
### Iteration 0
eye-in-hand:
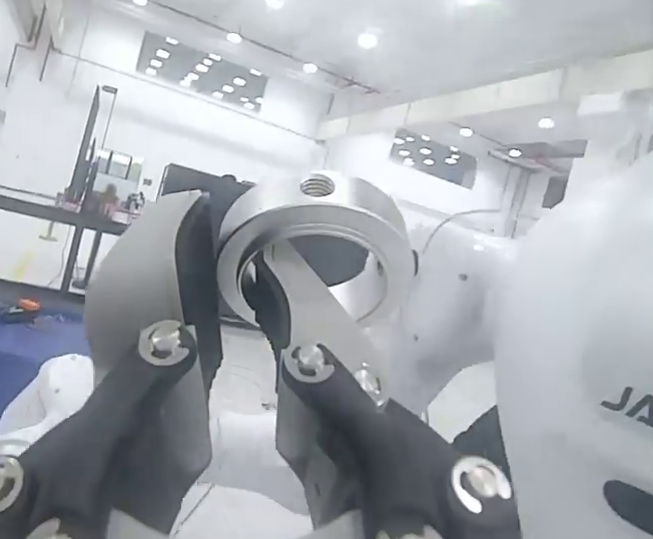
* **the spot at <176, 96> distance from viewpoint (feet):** 23
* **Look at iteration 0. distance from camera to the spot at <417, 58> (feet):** 23

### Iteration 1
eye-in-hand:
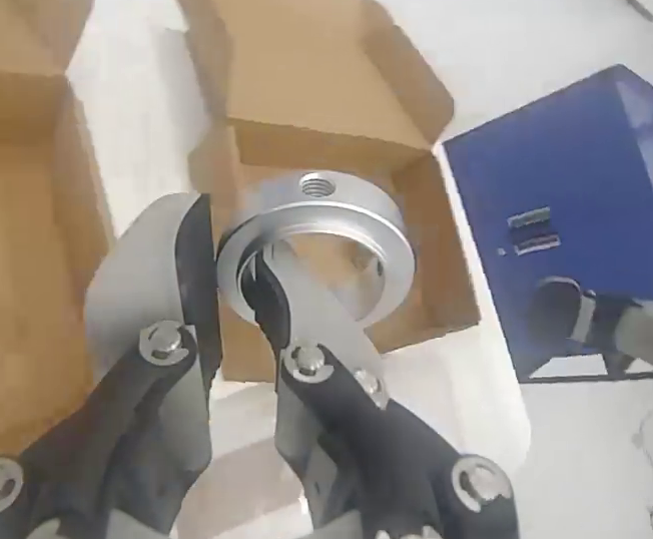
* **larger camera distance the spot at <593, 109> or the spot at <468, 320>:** spot at <593, 109>
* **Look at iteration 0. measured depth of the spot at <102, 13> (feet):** 22

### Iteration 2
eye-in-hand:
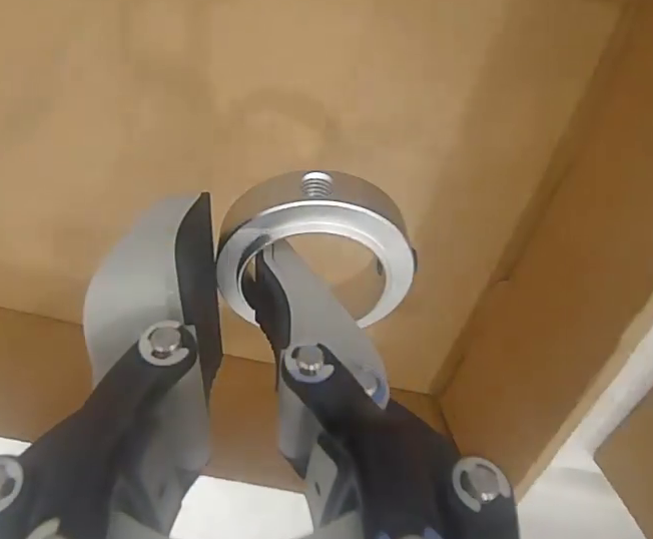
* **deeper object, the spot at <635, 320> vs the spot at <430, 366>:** spot at <430, 366>
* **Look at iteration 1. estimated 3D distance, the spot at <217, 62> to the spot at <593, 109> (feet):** 4
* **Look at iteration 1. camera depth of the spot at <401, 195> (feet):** 2

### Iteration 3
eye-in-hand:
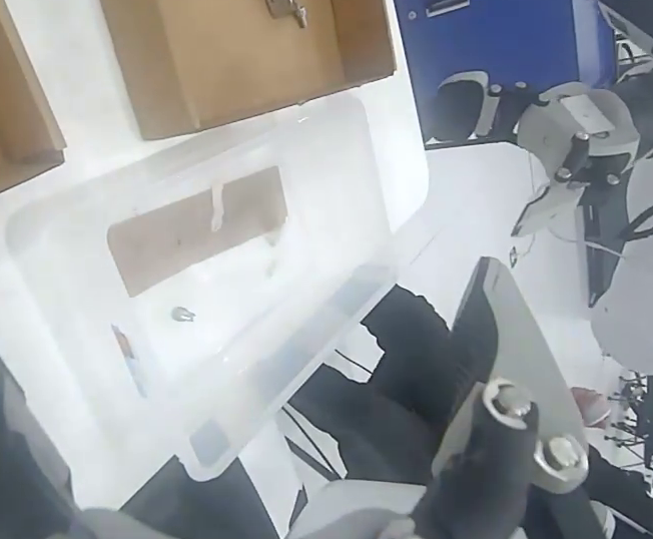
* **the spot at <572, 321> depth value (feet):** 16
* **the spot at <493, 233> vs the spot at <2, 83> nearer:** spot at <2, 83>
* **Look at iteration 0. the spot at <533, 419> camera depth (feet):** 1
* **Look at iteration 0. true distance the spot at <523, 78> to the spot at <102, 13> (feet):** 21

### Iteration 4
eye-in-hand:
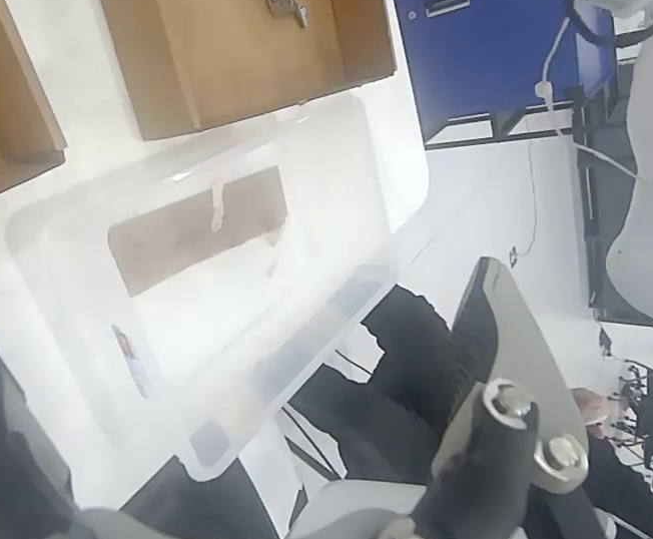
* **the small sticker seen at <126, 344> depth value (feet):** 1
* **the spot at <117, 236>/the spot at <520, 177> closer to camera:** spot at <117, 236>
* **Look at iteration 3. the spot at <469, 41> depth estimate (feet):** 4
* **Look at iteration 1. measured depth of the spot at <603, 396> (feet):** 9
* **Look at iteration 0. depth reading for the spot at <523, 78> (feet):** 23
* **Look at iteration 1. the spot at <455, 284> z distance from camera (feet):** 2
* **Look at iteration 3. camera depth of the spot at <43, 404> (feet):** 1
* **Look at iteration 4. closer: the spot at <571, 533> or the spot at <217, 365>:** spot at <571, 533>
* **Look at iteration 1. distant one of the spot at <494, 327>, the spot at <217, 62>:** spot at <494, 327>
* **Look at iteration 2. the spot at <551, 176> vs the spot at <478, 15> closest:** spot at <478, 15>
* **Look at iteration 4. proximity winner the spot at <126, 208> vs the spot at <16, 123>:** spot at <16, 123>
